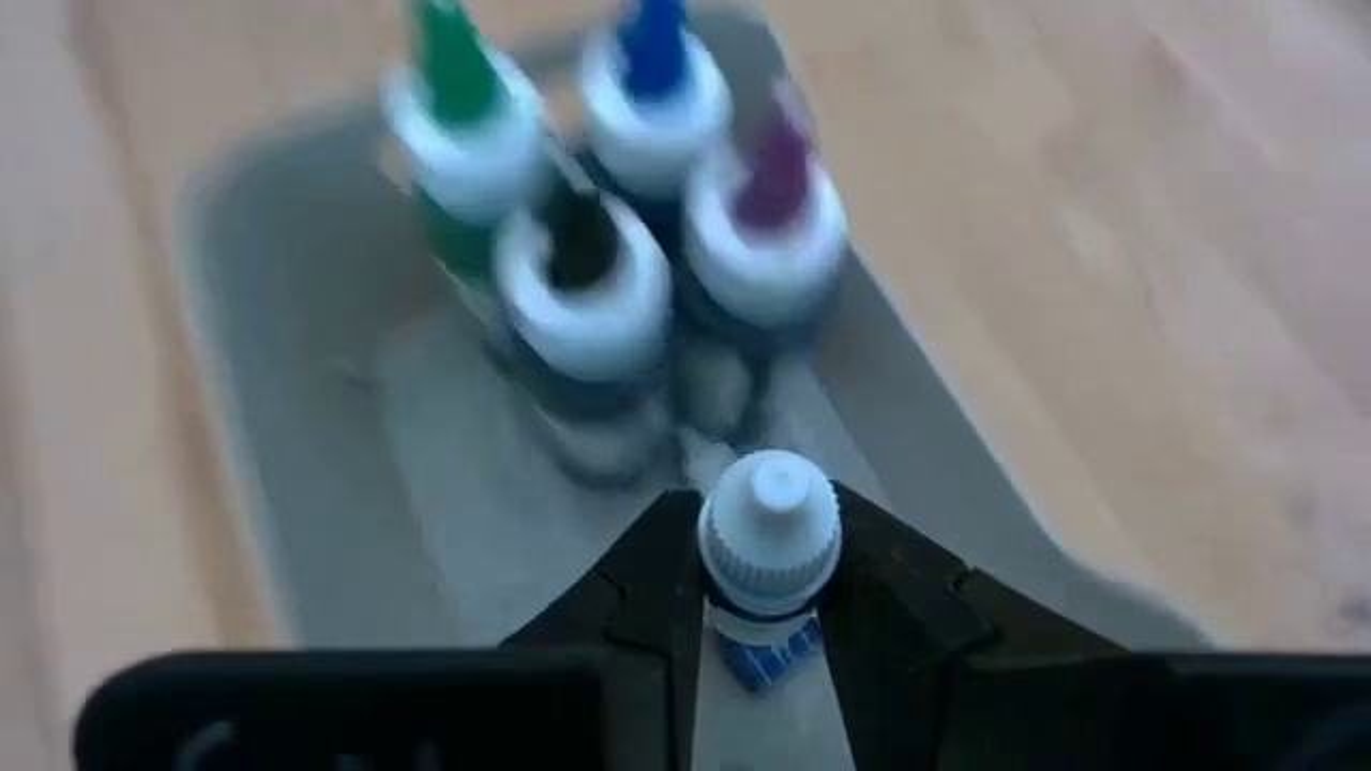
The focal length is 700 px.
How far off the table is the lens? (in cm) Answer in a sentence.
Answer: The camera is at 20 cm.
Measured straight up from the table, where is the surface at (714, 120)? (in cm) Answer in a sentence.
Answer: It's 10 cm up.
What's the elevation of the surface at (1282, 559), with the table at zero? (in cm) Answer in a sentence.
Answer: It's 0 cm up.
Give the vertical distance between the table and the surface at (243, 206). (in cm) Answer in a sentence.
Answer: It's 7 cm up.
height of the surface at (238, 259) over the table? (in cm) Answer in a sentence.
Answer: Its height is 7 cm.
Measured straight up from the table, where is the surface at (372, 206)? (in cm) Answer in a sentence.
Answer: It's 5 cm up.
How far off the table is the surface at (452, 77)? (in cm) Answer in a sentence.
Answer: Its height is 11 cm.
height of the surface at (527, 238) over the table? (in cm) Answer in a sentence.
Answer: Its height is 10 cm.
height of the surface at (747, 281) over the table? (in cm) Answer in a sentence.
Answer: It's 9 cm up.
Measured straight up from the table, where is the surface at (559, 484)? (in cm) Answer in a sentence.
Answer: Its height is 0 cm.
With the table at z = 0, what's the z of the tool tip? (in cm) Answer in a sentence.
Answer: I'd estimate 9 cm.
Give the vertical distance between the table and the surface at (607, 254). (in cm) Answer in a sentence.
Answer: Its height is 10 cm.
